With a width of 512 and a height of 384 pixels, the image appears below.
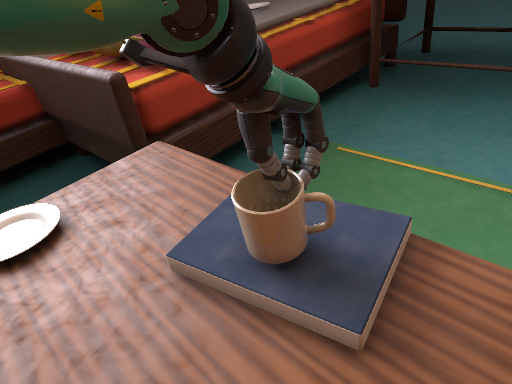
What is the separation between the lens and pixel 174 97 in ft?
5.172

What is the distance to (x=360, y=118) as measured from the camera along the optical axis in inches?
84.78

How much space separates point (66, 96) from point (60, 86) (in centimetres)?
5.0

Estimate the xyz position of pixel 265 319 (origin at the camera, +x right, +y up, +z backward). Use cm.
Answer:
(1.2, -16.2, -46.4)

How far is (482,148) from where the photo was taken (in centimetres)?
169.3

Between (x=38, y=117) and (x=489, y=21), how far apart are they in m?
3.988

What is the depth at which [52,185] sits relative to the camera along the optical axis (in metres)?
2.021

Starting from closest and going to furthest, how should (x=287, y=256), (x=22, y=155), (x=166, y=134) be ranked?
(x=287, y=256), (x=166, y=134), (x=22, y=155)

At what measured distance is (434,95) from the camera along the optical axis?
227.2 cm

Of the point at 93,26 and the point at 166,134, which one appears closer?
the point at 93,26

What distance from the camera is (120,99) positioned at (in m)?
1.359

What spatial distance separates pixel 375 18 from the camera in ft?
7.515

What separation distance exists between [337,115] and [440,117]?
0.568 meters

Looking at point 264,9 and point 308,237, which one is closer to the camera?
point 308,237

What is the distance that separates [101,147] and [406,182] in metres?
1.448

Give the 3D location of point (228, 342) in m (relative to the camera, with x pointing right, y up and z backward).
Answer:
(-0.034, -0.183, -0.445)

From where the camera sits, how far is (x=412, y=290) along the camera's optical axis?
0.468m

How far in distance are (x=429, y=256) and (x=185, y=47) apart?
0.432 meters

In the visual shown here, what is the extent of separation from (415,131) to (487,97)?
0.605 m

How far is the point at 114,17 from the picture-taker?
0.730ft

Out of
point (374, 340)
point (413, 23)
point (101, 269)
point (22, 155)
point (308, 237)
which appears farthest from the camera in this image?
point (413, 23)

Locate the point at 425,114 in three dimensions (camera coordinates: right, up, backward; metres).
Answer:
(0.963, 0.440, -2.072)

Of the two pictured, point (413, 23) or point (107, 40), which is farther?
point (413, 23)
